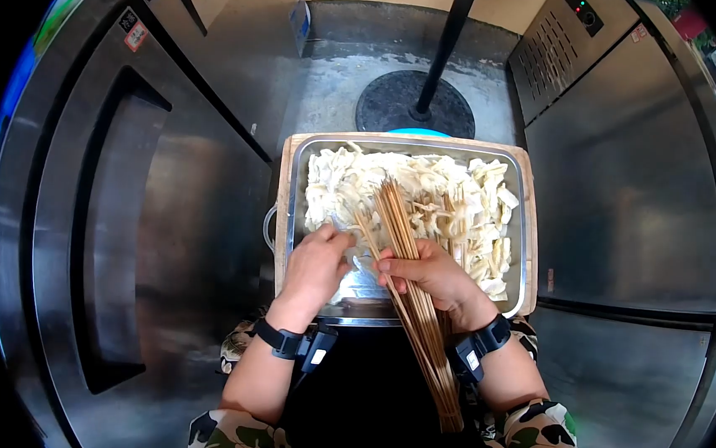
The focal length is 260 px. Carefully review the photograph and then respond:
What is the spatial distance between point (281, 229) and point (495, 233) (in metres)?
0.369

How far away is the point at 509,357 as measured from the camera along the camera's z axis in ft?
0.795

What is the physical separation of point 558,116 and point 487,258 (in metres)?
0.551

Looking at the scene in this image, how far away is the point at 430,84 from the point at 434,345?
0.646m

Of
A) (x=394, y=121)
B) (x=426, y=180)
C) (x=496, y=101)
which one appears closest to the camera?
(x=426, y=180)

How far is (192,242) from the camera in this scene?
374mm

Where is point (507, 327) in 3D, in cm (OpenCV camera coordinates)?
(18.1, 12.6, 25.7)

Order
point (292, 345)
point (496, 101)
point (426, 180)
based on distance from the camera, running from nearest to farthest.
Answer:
point (292, 345) < point (426, 180) < point (496, 101)

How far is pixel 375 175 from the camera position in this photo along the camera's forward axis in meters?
0.411

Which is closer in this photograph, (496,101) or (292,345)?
(292,345)

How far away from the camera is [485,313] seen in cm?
26.2

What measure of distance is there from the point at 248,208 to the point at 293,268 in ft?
0.823

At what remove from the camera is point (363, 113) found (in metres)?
0.808

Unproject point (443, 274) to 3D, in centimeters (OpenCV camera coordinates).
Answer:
(9.6, 5.6, 27.3)

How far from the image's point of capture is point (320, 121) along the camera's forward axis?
830 millimetres

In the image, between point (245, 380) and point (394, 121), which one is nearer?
point (245, 380)

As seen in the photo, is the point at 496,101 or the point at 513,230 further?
the point at 496,101

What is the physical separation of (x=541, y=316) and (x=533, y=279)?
0.341 m

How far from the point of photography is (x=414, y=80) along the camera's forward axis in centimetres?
81.9

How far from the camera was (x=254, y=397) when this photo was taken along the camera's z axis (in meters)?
0.233

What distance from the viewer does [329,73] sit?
0.859 metres

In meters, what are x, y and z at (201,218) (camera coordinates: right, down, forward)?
(-0.266, -0.012, 0.378)

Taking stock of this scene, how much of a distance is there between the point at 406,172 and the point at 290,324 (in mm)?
283
